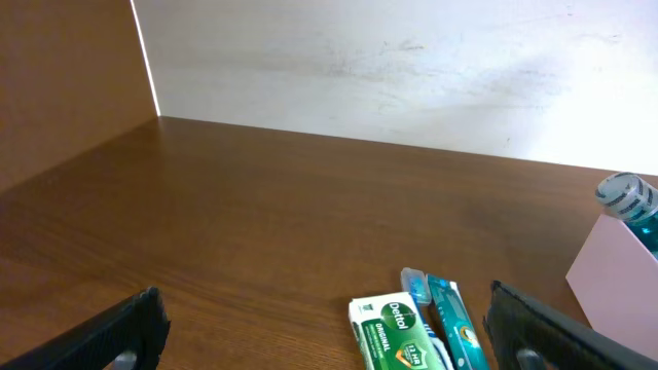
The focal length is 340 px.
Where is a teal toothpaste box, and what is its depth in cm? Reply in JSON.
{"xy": [453, 317], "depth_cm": 27.8}
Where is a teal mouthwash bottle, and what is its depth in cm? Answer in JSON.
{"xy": [627, 195], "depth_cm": 25.6}
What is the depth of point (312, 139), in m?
0.652
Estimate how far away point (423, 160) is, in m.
0.574
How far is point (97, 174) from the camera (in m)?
0.521
